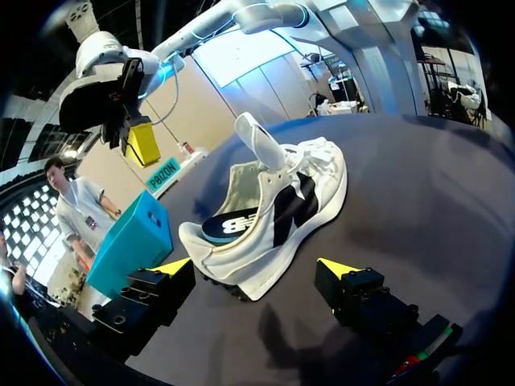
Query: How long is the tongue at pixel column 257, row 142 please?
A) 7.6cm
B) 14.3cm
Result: A
